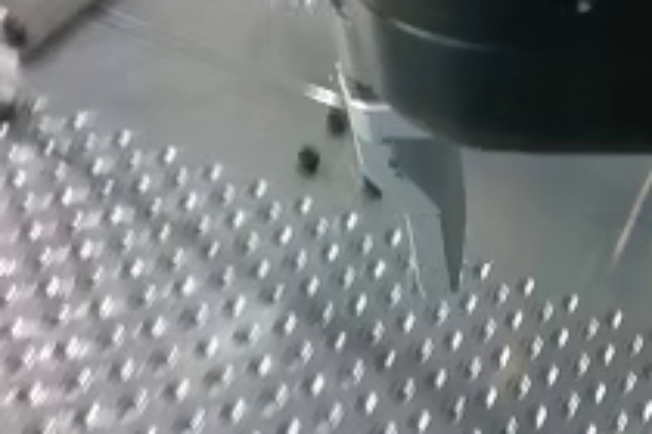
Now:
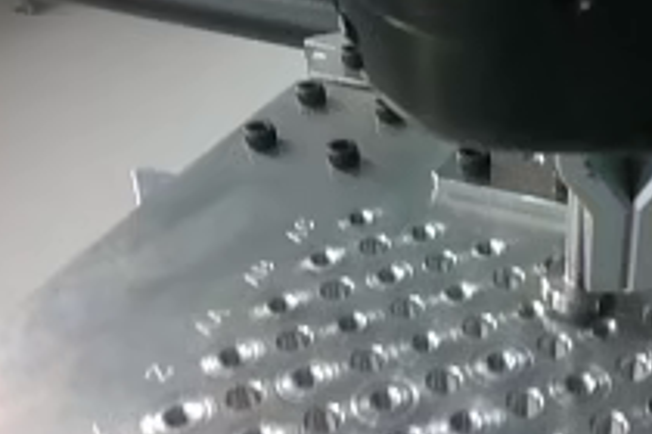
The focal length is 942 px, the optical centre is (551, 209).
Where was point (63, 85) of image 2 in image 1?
out of view
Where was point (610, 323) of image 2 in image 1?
[5, 130]
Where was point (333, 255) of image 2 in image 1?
out of view
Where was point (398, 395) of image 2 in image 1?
out of view
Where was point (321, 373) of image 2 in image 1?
out of view
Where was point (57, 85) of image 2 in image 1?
out of view
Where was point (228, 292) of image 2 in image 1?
out of view
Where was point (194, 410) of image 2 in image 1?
out of view
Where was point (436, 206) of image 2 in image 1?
out of view
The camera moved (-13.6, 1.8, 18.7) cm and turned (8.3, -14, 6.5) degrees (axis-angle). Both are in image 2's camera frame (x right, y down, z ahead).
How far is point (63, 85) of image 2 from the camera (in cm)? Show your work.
Same point in image 1: out of view, so can't triangulate
Depth by eye ≈ 168.4 cm
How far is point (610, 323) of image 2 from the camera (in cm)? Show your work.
Same point in image 1: (5, 130)
Lens distortion: small
Without the rotation = (5, 130) rotated by (-8.3, 14, -6.5) degrees = (281, 312)
Disparity in x = 281 - 610 = -329 px
Pixels from centre = 281 - 551 = -270 px
Depth = (focal length * move right - pixels from centre * move ahead) / disparity = (942 * (-13.6) - (-270) * 18.7) / (-329) = (-12811.2 - (-5049)) / (-329) = -7762.2 / (-329) = 23.6 cm
